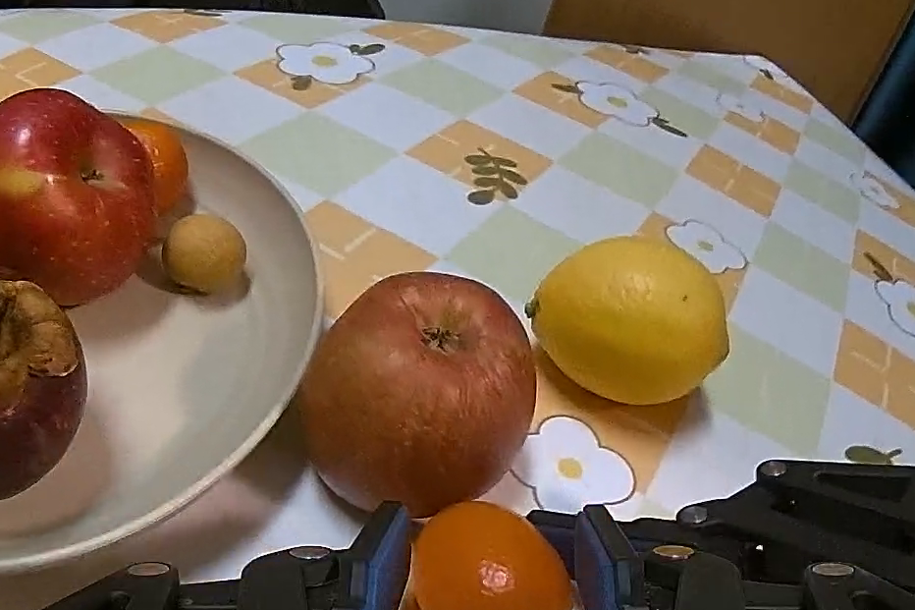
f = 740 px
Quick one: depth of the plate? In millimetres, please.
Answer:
206 millimeters.
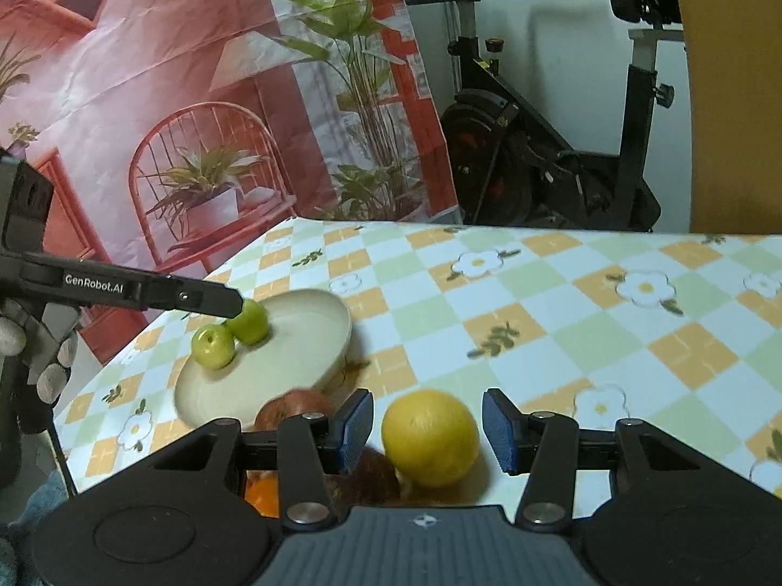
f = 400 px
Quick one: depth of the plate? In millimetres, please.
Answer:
364 millimeters.
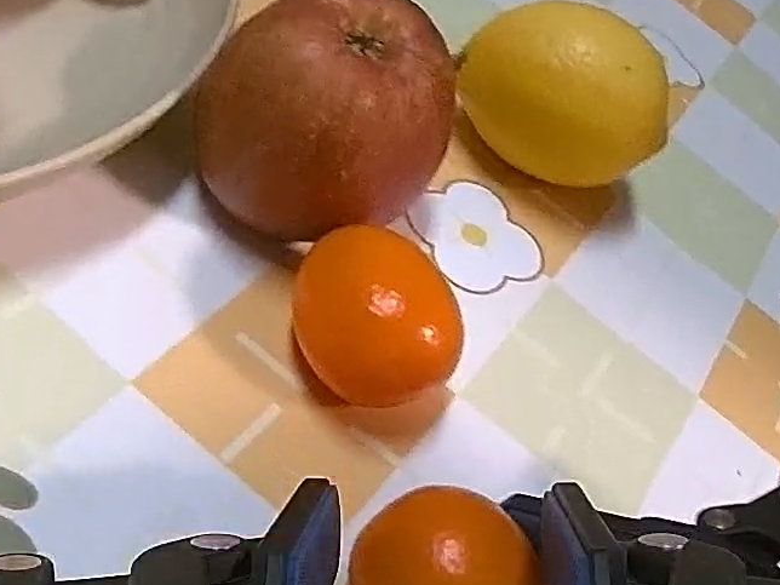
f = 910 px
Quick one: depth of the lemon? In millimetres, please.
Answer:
245 millimeters.
